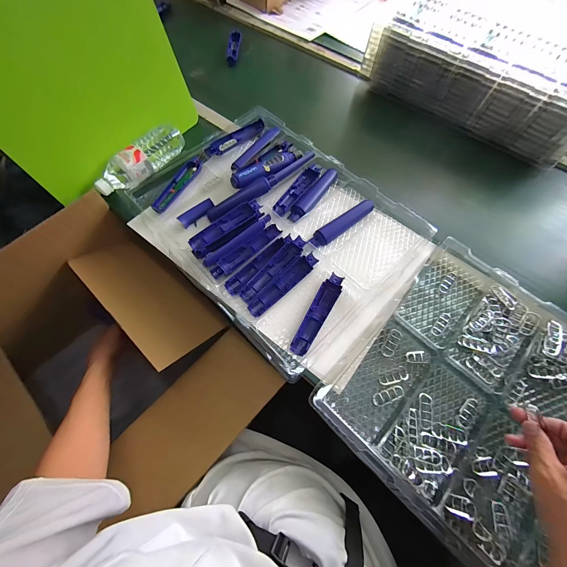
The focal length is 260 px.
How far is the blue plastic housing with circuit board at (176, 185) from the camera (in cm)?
60.0
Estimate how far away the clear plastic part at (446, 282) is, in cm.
52.4
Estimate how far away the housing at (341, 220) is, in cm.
56.9
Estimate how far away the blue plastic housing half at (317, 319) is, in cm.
48.6
